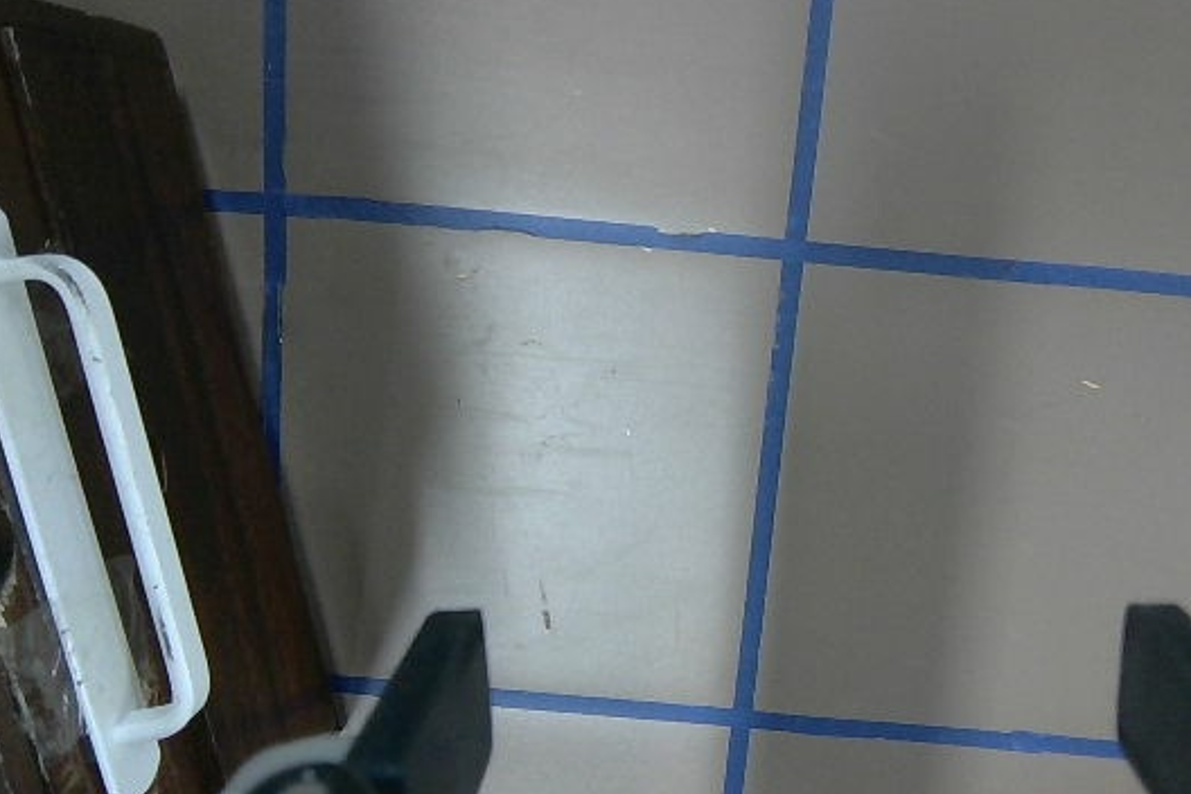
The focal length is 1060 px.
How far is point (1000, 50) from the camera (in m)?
0.46
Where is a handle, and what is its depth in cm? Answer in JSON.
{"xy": [125, 731], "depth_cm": 34.6}
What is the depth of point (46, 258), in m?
0.33
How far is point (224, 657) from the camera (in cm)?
42.0
